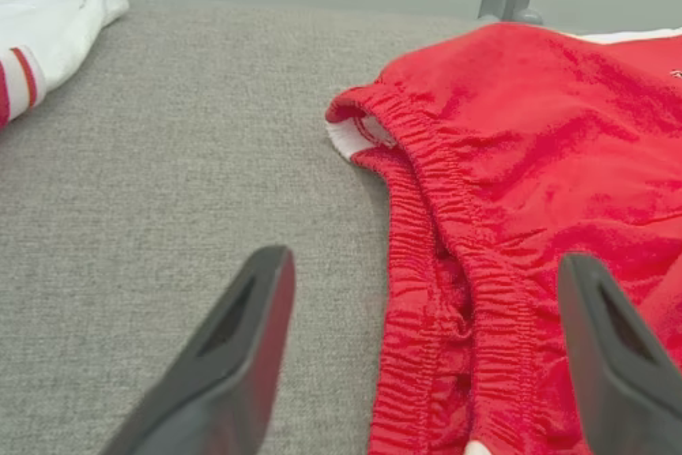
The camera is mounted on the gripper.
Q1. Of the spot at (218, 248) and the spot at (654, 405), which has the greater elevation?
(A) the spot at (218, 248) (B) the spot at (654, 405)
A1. (B)

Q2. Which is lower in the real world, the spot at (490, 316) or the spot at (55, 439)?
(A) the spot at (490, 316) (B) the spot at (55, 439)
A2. (B)

